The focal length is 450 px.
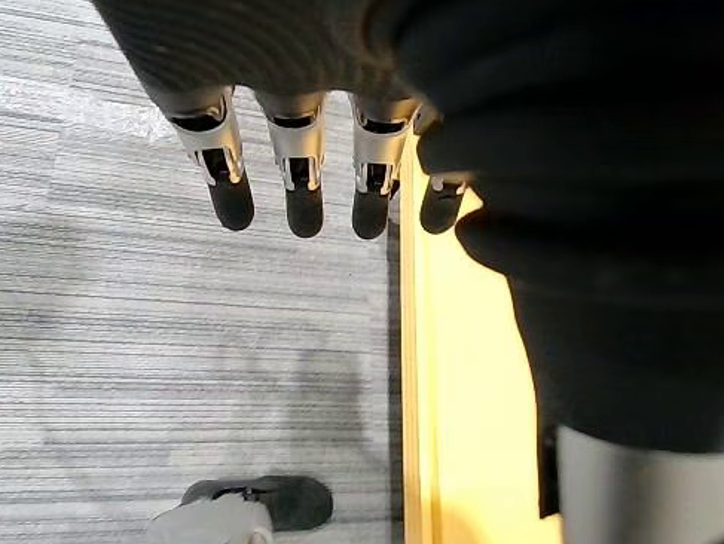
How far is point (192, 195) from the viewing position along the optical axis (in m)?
0.632

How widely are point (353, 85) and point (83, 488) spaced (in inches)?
22.61

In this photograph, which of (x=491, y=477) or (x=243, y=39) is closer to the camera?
(x=243, y=39)

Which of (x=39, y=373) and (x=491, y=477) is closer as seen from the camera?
(x=491, y=477)

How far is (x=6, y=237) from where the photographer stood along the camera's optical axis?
55.1 centimetres

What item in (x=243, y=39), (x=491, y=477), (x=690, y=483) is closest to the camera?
(x=690, y=483)

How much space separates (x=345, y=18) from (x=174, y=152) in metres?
0.652

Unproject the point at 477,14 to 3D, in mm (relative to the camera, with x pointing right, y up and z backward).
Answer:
(13, 28, -51)

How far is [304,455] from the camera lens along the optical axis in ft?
1.814

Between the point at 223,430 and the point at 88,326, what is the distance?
20.9cm

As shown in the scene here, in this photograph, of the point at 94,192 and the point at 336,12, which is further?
the point at 94,192

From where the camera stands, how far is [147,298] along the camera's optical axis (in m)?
0.569

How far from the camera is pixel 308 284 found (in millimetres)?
629

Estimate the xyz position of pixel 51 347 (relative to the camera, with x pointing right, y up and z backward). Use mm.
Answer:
(-371, -90, -523)

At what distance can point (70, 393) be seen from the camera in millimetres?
512

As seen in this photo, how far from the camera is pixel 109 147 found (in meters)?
0.625

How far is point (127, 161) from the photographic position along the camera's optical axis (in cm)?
62.5

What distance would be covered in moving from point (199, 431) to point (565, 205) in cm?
56.4

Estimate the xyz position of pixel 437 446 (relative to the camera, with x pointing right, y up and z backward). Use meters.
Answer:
(0.067, -0.154, -0.390)

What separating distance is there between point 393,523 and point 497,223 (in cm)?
59.1

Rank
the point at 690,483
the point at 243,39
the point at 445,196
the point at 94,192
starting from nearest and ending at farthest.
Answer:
1. the point at 690,483
2. the point at 243,39
3. the point at 445,196
4. the point at 94,192

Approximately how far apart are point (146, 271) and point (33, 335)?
0.146 metres

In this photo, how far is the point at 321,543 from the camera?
527mm
